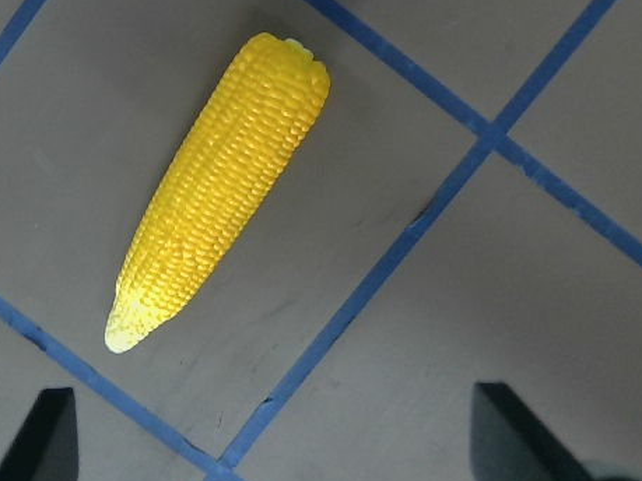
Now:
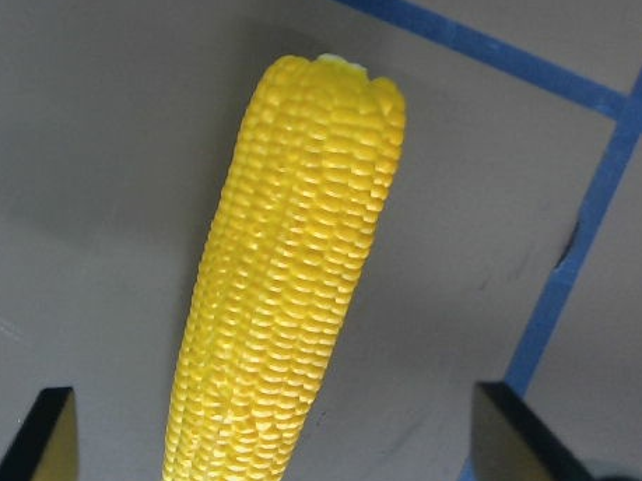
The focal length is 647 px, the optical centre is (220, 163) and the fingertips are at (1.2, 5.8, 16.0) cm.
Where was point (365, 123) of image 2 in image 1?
[297, 85]
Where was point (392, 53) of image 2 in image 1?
[341, 53]
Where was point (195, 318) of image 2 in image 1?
[164, 181]
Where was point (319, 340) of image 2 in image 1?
[235, 212]
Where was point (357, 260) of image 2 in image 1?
[272, 170]
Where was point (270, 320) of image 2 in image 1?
[208, 189]
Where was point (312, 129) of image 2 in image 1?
[264, 79]
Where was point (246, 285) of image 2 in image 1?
[200, 165]
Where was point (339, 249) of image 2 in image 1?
[262, 158]
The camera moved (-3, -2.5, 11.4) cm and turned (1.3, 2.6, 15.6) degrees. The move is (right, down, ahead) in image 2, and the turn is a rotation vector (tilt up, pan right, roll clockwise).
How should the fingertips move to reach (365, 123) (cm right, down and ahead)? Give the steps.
Match in image 1: (297, 85)
Lens distortion: small
Corrected for the turn = (297, 85) rotated by (-1.3, -2.6, -15.6) degrees = (246, 86)
Shift in x = 246 - 365 = -119 px
Pixels from centre = 246 - 220 = 26 px
Depth = (focal length * move right - pixels from centre * move ahead) / shift = (647 * (-3) - 26 * 11.4) / (-119) = (-1941 - 296.4) / (-119) = -2237.4 / (-119) = 18.8 cm
Right of the camera = (x - centre x) * depth / focal length = (365 - 220) * 18.8 / 647 = 4.2 cm
Down from the camera = (y - centre y) * depth / focal length = (123 - 163) * 18.8 / 647 = -1.2 cm
Offset = (right, down, depth) - fingertips = (4.2, -1.2, 18.8) - (1.2, 5.8, 16.0) = (3.0, -7.0, 2.8) cm
If I closed now, would that point be between the fingertips? no
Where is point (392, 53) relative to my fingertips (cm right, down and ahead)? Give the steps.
Match in image 1: (341, 53)
Lens distortion: small
Corrected for the turn = (341, 53) rotated by (-1.3, -2.6, -15.6) degrees = (279, 44)
Shift in x = 279 - 392 = -113 px
Pixels from centre = 279 - 220 = 59 px
Depth = (focal length * move right - pixels from centre * move ahead) / shift = (647 * (-3) - 59 * 11.4) / (-113) = (-1941 - 672.6) / (-113) = -2613.6 / (-113) = 23.1 cm
Right of the camera = (x - centre x) * depth / focal length = (392 - 220) * 23.1 / 647 = 6.1 cm
Down from the camera = (y - centre y) * depth / focal length = (53 - 163) * 23.1 / 647 = -3.9 cm
Offset = (right, down, depth) - fingertips = (6.1, -3.9, 23.1) - (1.2, 5.8, 16.0) = (4.9, -9.7, 7.1) cm
If I closed now, would that point be between the fingertips? no
